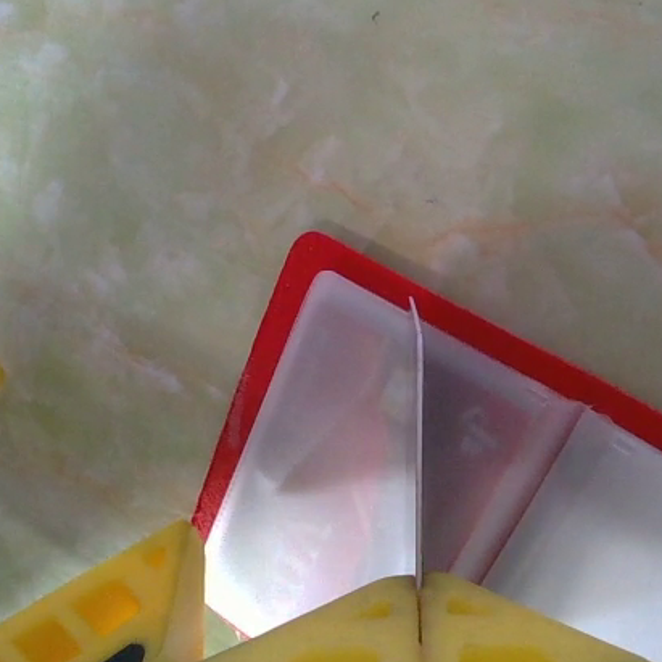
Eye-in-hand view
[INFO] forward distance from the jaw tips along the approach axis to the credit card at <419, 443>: 5.0cm
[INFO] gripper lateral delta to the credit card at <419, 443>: 0.1cm right
